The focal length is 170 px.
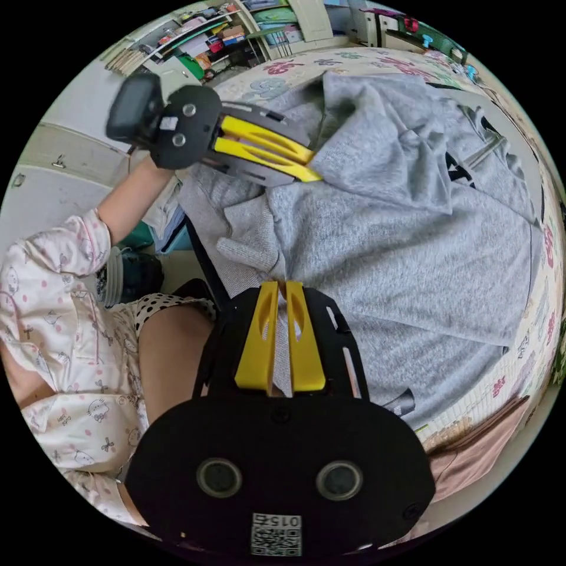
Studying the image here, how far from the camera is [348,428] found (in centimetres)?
4.0

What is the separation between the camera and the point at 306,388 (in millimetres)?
59

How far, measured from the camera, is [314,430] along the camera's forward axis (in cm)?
4.1

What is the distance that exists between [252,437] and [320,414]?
2.3cm

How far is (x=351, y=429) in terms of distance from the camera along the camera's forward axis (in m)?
0.04

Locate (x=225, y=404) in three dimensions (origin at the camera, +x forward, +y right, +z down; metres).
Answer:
(0.047, -0.020, 0.039)

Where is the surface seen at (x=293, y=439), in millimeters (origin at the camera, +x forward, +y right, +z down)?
(38, 3, 45)

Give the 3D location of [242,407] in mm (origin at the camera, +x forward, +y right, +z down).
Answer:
(47, -14, 39)

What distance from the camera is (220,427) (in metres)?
0.04

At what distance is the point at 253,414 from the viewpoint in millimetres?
45

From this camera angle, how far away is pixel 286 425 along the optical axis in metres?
0.04

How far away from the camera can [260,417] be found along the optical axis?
0.145 feet

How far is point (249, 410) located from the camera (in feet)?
0.15
